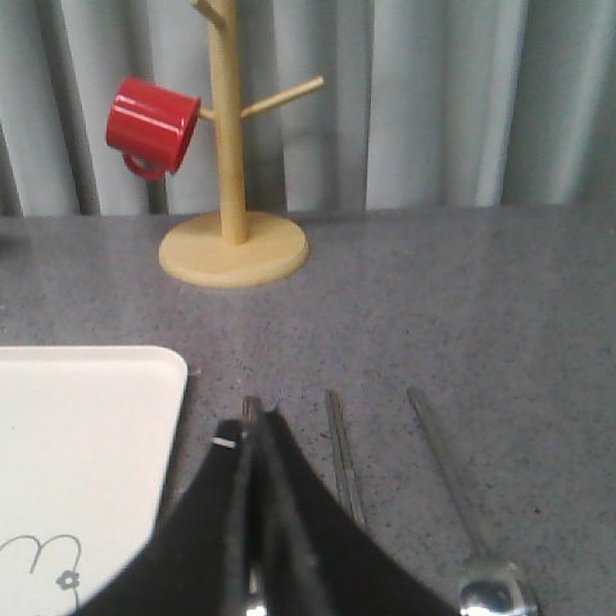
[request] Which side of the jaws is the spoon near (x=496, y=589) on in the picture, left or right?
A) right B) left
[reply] A
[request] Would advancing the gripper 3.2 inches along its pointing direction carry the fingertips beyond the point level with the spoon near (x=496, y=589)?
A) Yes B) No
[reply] B
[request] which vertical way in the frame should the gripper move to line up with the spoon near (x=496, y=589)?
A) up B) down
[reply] B
